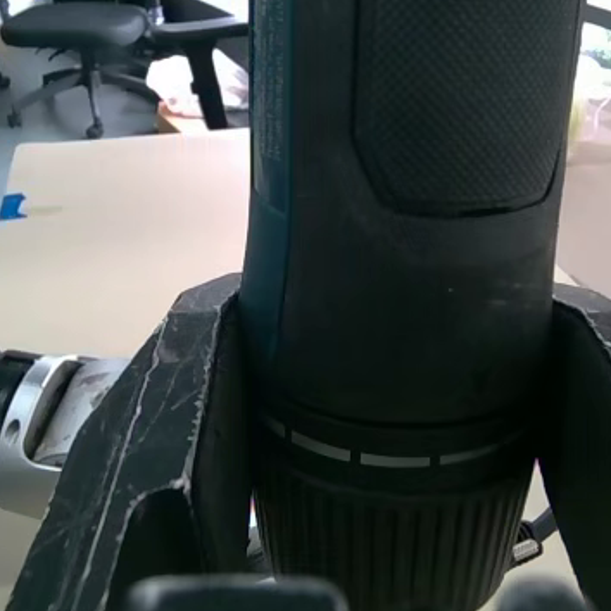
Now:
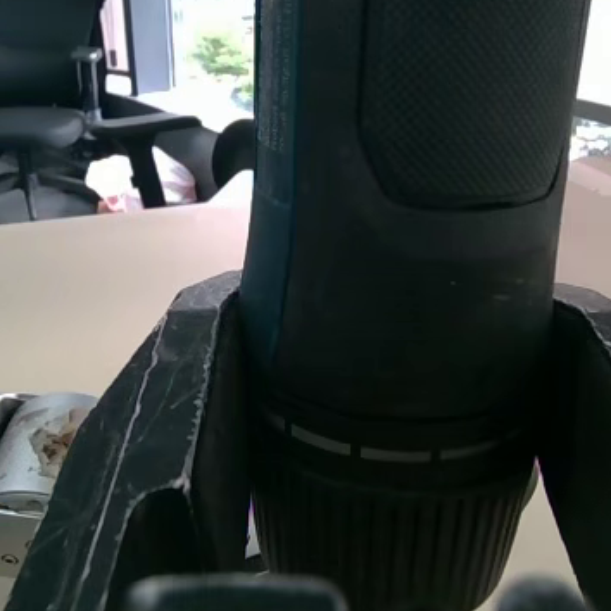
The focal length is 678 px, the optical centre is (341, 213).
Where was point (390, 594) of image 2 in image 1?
on the gripper
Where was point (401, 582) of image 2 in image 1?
on the gripper
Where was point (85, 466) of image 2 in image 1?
on the gripper
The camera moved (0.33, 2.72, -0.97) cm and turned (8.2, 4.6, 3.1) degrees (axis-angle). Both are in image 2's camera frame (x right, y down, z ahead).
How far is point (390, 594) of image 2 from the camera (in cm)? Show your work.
Same point in image 1: it moves with the camera, so can't triangulate
Depth by eye ~ 8.4 cm
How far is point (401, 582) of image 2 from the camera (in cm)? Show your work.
Same point in image 1: it moves with the camera, so can't triangulate
Depth by eye ~ 8.3 cm
